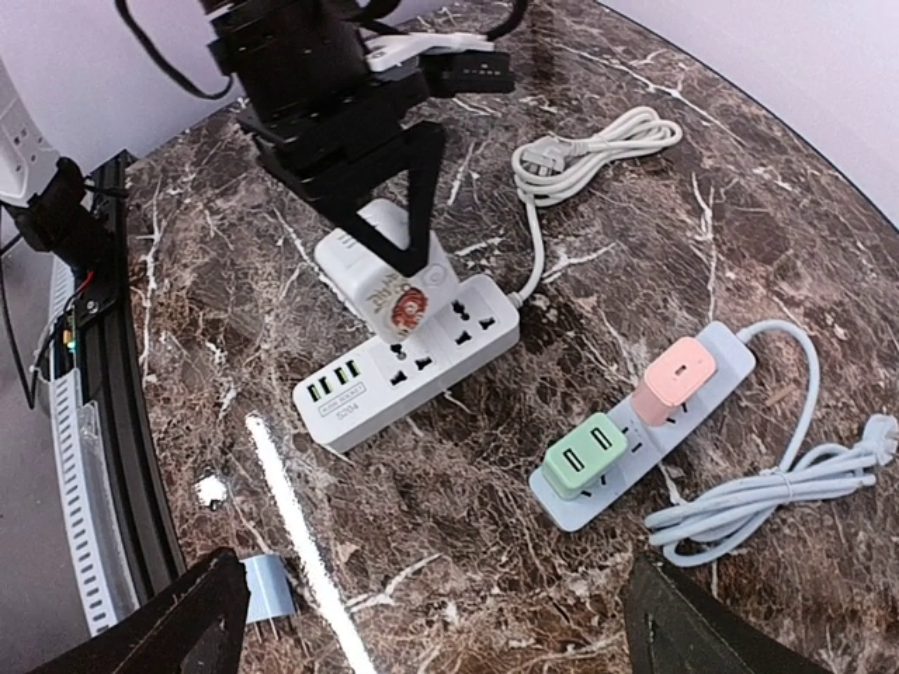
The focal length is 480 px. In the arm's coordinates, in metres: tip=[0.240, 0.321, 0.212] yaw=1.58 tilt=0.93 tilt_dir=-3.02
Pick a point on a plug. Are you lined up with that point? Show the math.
Plug: at (676, 375)
Where the gripper would land if lowered straight down: (487, 572)
Gap right in the picture ≈ 0.111 m
Gap up in the picture ≈ 0.095 m
Picture right, in the arm's axes = (cos(yaw), sin(yaw)) = (cos(1.58), sin(1.58)) = (-0.009, 1.000)
Picture up, in the arm's axes = (-sin(yaw), cos(yaw)) = (-1.000, -0.009)
Move = gap right × picture right + gap up × picture up = 0.111 × (-0.009, 1.000) + 0.095 × (-1.000, -0.009) = (-0.096, 0.110) m
New position = tip + move = (0.240, 0.321) + (-0.096, 0.110) = (0.144, 0.431) m
Distance to move = √((-0.096)² + 0.110²) = 0.146 m
Lined up (within 0.02 m)? 0.146 ≥ 0.02, so no
